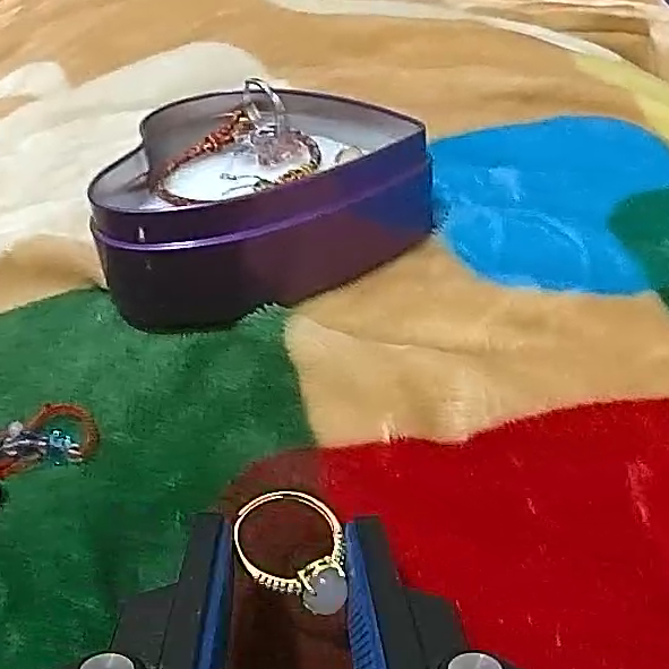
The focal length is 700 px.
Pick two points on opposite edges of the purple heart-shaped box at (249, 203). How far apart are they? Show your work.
Physical size ≈ 9.7 cm
Endpoints: (92, 230), (430, 174)
Apparent size = √((430 − 92)² + (230 − 174)²) = 343 px
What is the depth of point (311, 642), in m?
0.124
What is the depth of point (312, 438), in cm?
15.6
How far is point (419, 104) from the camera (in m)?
0.259
